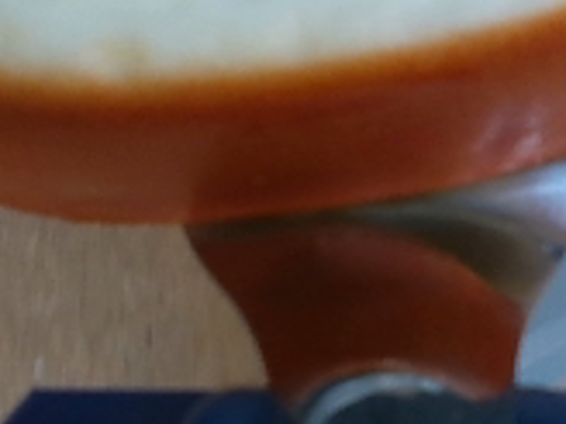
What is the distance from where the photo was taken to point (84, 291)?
25.3 centimetres

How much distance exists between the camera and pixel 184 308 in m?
0.249

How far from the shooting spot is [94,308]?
25.1cm

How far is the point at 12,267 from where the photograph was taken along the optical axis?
25.6cm

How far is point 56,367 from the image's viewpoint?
0.247 m

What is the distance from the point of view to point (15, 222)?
10.21 inches

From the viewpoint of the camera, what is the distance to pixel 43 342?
249mm
